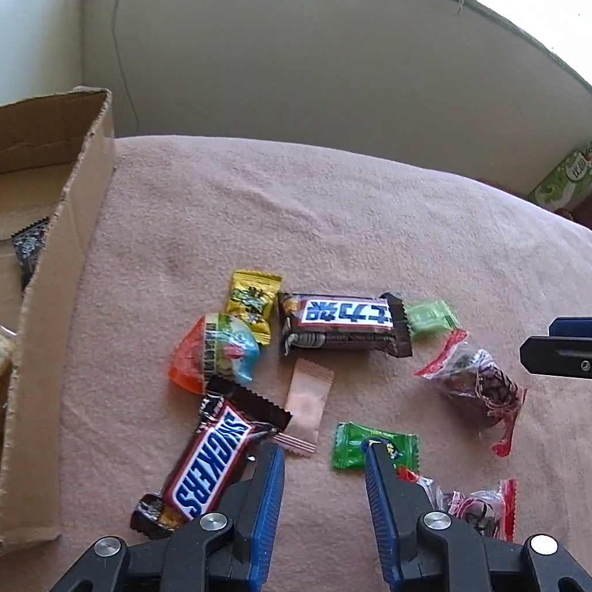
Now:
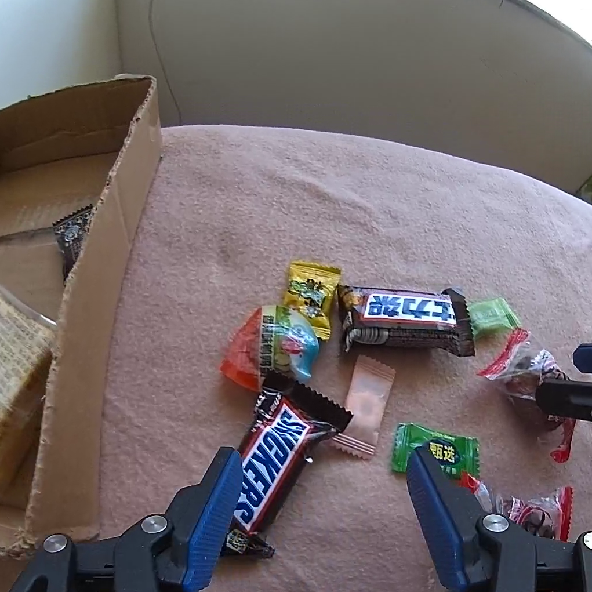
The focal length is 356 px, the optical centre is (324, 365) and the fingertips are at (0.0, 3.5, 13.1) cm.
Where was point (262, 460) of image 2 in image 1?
[208, 459]
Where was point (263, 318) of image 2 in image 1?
[206, 325]
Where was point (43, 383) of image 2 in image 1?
[5, 391]
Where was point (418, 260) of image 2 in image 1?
[358, 265]
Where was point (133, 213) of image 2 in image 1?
[86, 224]
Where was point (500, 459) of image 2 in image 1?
[440, 454]
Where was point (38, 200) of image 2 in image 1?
out of view
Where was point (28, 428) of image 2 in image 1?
out of view
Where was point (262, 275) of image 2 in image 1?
[207, 283]
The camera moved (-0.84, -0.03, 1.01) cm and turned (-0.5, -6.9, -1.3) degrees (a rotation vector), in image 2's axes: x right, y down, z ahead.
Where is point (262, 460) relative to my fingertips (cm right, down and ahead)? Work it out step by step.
In image 1: (208, 459)
Lens distortion: too large to triangulate
Depth: about 13.6 cm
Right of the camera = (x - centre x) * depth / focal length = (262 - 324) * 13.6 / 356 = -2.4 cm
Down from the camera = (y - centre y) * depth / focal length = (460 - 365) * 13.6 / 356 = 3.6 cm
Offset = (right, down, depth) - fingertips = (-2.4, 3.6, 13.6) - (0.0, 3.5, 13.1) = (-2.4, 0.1, 0.5) cm
Is that point where the fingertips would close? maybe
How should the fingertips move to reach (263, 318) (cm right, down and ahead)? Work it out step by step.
In image 1: (206, 325)
Lens distortion: too large to triangulate
Depth: about 16.2 cm
Right of the camera = (x - centre x) * depth / focal length = (263 - 324) * 16.2 / 356 = -2.8 cm
Down from the camera = (y - centre y) * depth / focal length = (318 - 365) * 16.2 / 356 = -2.1 cm
Offset = (right, down, depth) - fingertips = (-2.8, -2.1, 16.2) - (0.0, 3.5, 13.1) = (-2.8, -5.6, 3.1) cm
Is that point where the fingertips would close? no
